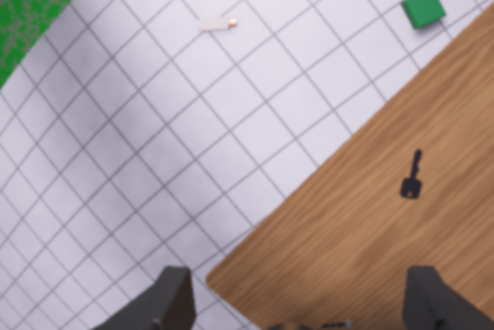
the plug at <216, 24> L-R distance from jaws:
3.0 in to the left.
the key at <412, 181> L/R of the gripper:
Right.
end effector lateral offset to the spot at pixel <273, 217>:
1.0 in to the left.
